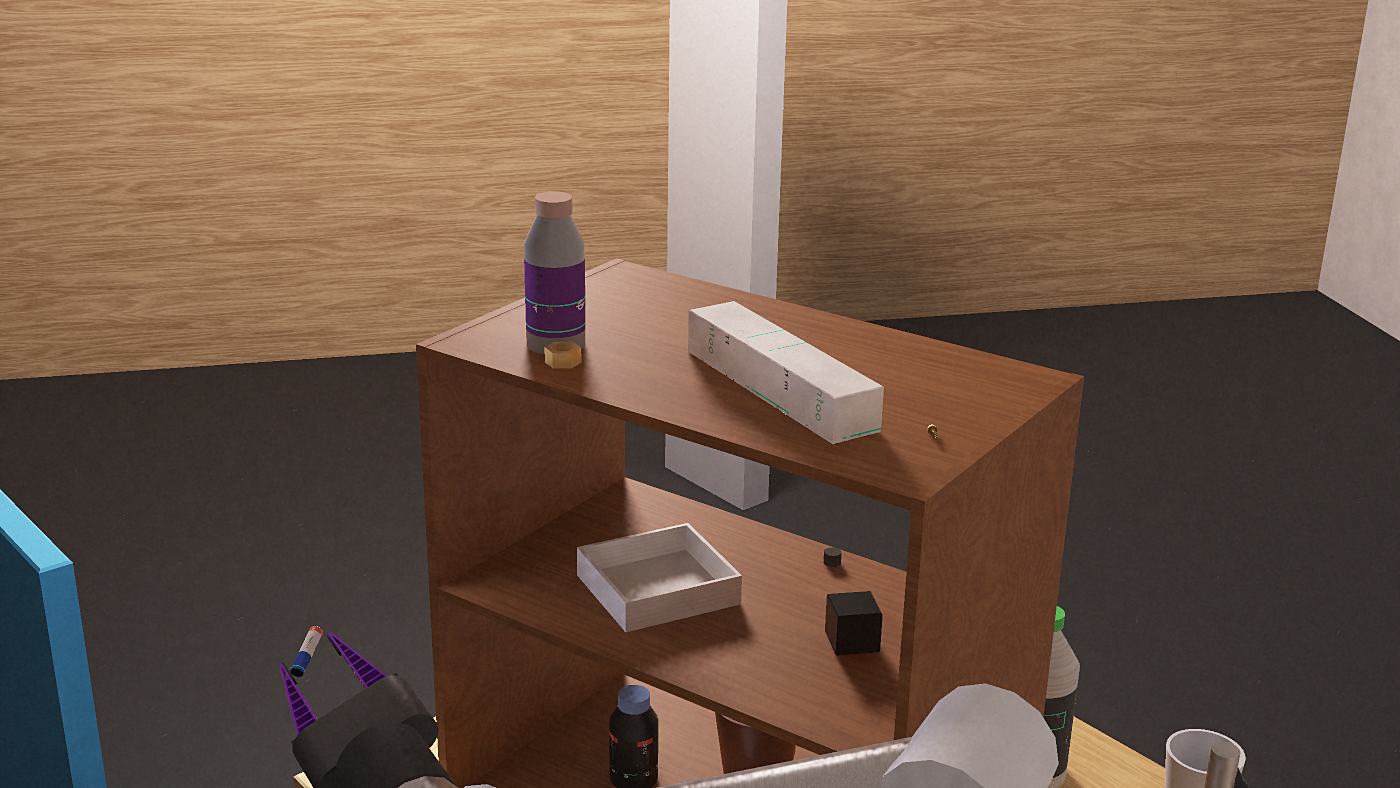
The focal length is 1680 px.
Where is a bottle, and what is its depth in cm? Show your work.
Location: (554, 275)
Opposite edges: (553, 192), (555, 340)
Apparent size = sqrt((555 - 553)^2 + (340 - 192)^2) = 148 px
Actual size: about 12.1 cm
Distance from the camera = focal length * actual size / apparent size = 1680 * 12.1 / 148 = 137.4 cm
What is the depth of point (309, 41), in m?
4.505
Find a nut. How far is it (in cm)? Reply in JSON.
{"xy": [562, 355], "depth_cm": 134.9}
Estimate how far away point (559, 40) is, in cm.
465.5
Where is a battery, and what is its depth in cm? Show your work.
Location: (306, 651)
Opposite edges: (295, 675), (317, 627)
Apparent size = sqrt((317 - 295)^2 + (675 - 627)^2) = 53 px
Actual size: about 4.3 cm
Distance from the camera = focal length * actual size / apparent size = 1680 * 4.3 / 53 = 136.3 cm
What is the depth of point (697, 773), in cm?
162.1
